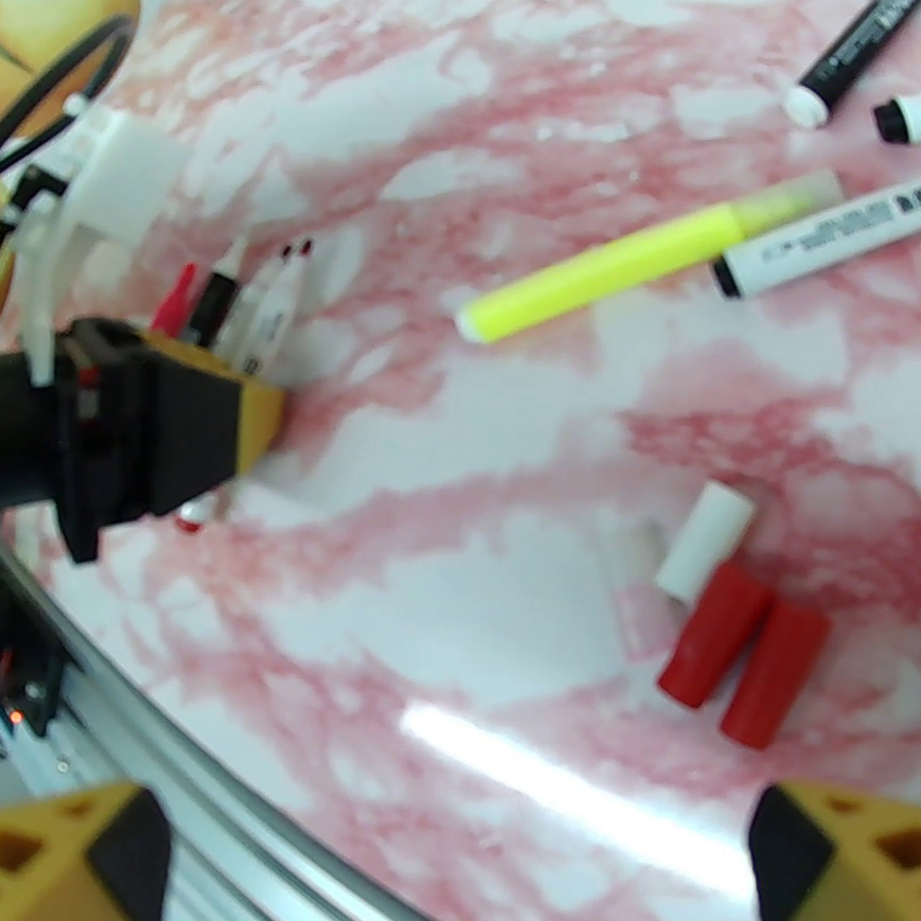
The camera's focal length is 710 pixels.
Prompt: Which side edge, right or left, could the black cap seen at column 889, row 118 reach with the shorter sideways trip?
Response: Right.

Prompt: Suppose another picture is butted against this photo's left edge. Is the black cap seen at column 889, row 118 nearer that shared border than the opposite edge?
Response: No.

